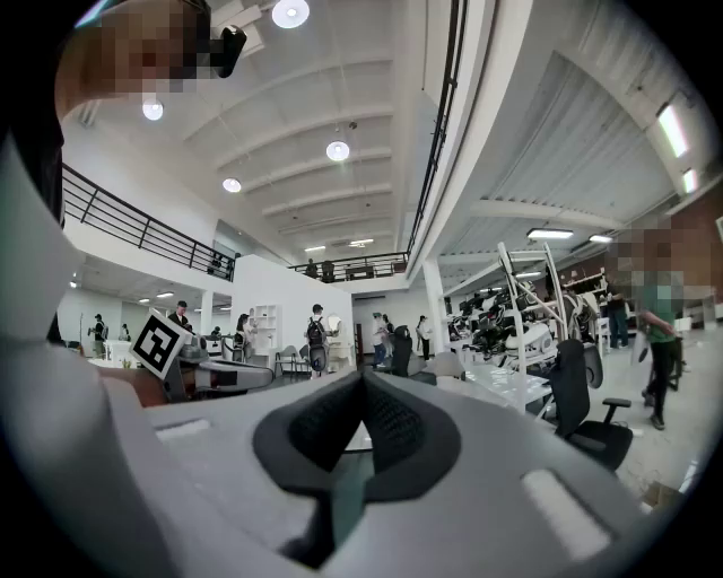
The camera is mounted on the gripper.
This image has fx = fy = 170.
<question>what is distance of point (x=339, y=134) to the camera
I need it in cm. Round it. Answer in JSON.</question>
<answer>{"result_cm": 390}</answer>
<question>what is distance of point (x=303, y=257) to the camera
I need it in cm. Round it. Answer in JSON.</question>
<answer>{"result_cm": 910}</answer>
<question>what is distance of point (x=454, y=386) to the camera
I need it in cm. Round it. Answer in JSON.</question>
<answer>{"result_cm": 93}</answer>
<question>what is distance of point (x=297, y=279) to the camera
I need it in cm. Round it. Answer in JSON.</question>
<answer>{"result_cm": 458}</answer>
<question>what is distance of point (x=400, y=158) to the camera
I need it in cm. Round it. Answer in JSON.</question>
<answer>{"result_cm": 405}</answer>
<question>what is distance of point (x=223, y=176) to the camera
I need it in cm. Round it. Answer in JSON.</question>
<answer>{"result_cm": 437}</answer>
